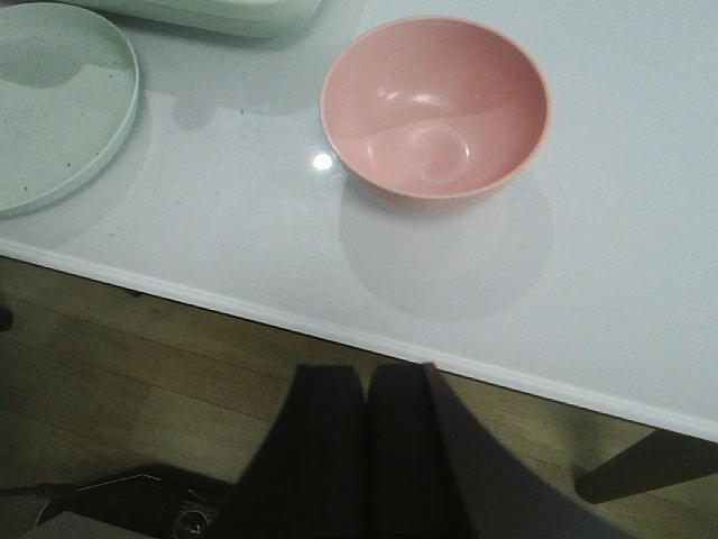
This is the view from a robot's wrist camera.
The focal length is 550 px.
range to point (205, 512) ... 90.9cm.
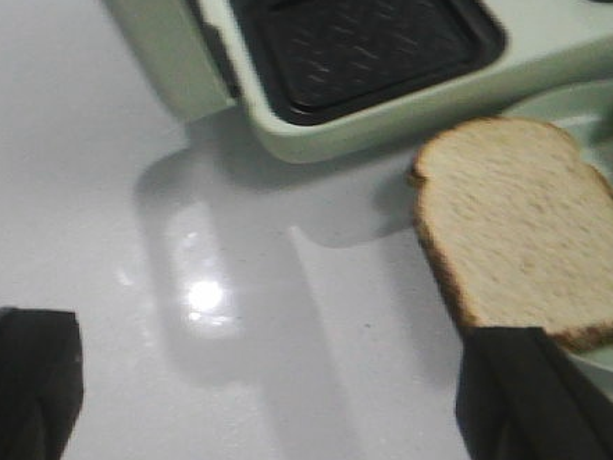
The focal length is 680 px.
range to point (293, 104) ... 37.3cm.
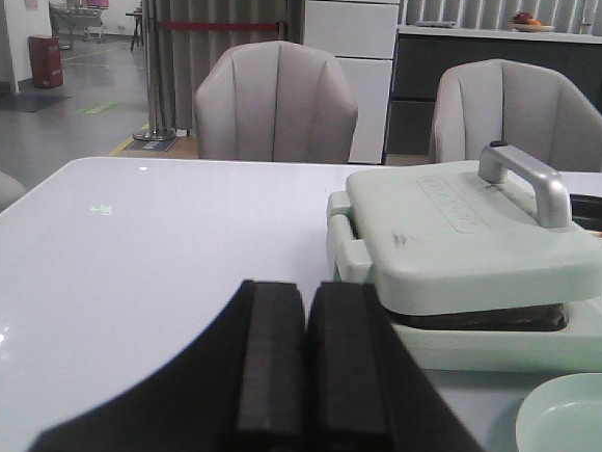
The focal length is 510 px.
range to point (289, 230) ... 66.2cm.
